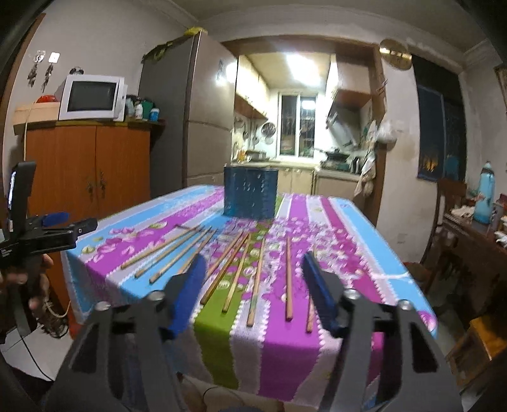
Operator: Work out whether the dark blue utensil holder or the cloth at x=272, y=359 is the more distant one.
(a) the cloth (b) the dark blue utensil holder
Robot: (b) the dark blue utensil holder
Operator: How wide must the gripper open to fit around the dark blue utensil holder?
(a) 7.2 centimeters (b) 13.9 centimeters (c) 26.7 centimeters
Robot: (b) 13.9 centimeters
